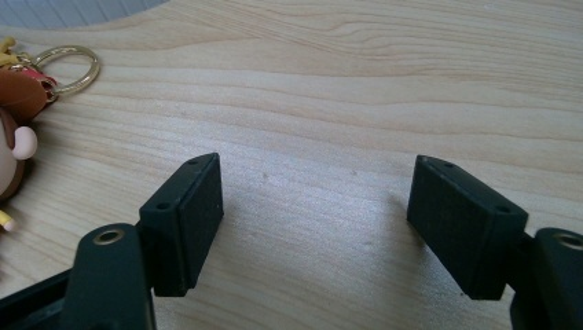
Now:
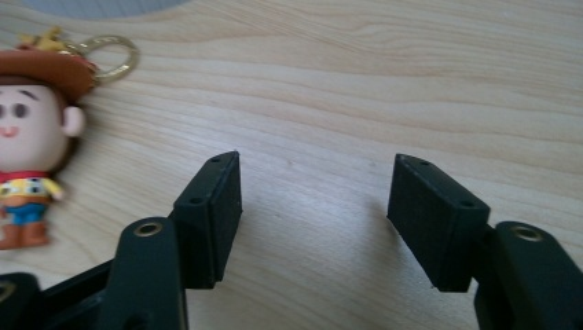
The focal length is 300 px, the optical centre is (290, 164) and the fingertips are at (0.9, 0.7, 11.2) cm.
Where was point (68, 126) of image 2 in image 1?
[17, 148]
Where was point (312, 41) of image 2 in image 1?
[287, 44]
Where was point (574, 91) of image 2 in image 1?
[562, 85]
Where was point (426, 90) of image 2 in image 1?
[408, 90]
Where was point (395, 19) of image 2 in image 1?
[373, 17]
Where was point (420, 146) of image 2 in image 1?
[403, 150]
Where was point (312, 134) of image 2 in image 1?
[289, 143]
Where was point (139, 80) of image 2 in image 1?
[102, 93]
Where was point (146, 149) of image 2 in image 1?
[110, 168]
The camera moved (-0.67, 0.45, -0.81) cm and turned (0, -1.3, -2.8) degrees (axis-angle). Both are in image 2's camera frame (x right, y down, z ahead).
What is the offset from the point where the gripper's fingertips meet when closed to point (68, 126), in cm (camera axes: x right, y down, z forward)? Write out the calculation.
Match in image 1: (17, 148)
Lens distortion: small
Without the rotation = (17, 148) rotated by (0, 1.3, 2.8) degrees = (30, 135)
Parallax in x = 30 - 68 = -38 px
Pixels from centre = 30 - 290 = -260 px
Depth = (focal length × move right - pixels from centre × move ahead) / parallax = (300 × (-0.67) - (-260) × (-0.81)) / (-38) = (-201 - 210.6) / (-38) = -411.6 / (-38) = 10.8 cm
Right of the camera = (x - centre x) × depth / focal length = (68 - 290) × 10.8 / 300 = -8.0 cm
Down from the camera = (y - centre y) × depth / focal length = (126 - 164) × 10.8 / 300 = -1.4 cm
From the fingertips = (right, down, depth) - fingertips = (-8.0, -1.4, 10.8) - (0.9, 0.7, 11.2) = (-8.9, -2.1, -0.4) cm
Between the fingers? no
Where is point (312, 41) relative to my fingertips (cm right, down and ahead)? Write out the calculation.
Match in image 1: (287, 44)
Lens distortion: small
Without the rotation = (287, 44) rotated by (0, 1.3, 2.8) degrees = (300, 44)
Parallax in x = 300 - 312 = -12 px
Pixels from centre = 300 - 290 = 10 px
Depth = (focal length × move right - pixels from centre × move ahead) / parallax = (300 × (-0.67) - 10 × (-0.81)) / (-12) = (-201 - (-8.1)) / (-12) = -192.9 / (-12) = 16.1 cm
Right of the camera = (x - centre x) × depth / focal length = (312 - 290) × 16.1 / 300 = 1.2 cm
Down from the camera = (y - centre y) × depth / focal length = (41 - 164) × 16.1 / 300 = -6.6 cm
From the fingertips = (right, down, depth) - fingertips = (1.2, -6.6, 16.1) - (0.9, 0.7, 11.2) = (0.3, -7.3, 4.9) cm
Between the fingers? no
